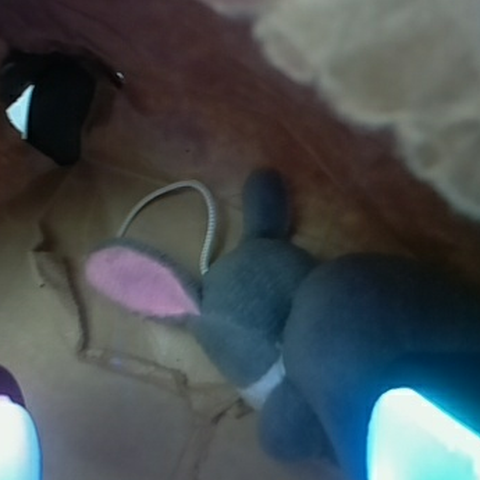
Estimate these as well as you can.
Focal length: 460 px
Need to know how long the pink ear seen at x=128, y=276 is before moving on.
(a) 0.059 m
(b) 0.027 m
(b)
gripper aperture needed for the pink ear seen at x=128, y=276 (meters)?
0.013 m
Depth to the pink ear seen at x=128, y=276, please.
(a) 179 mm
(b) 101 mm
(b)
